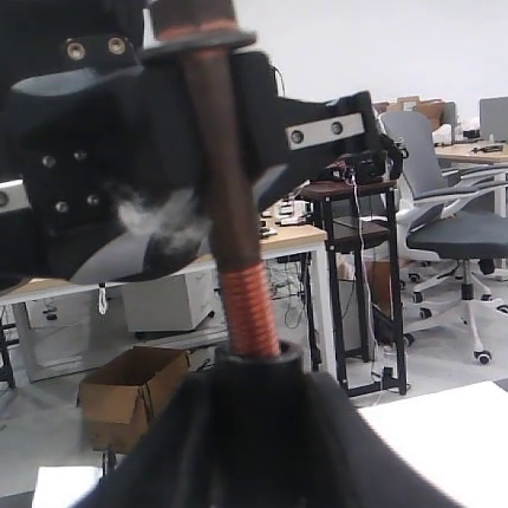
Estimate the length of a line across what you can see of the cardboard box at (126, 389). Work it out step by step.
True size ≈ 42.6 cm
Edge pixels: (89, 438), (159, 348)
Size in pixels = sqrt((159 - 89)^2 + (438 - 348)^2) = 114 px
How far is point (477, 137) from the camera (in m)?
4.173
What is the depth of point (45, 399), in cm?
255.6
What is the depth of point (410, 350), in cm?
260.8
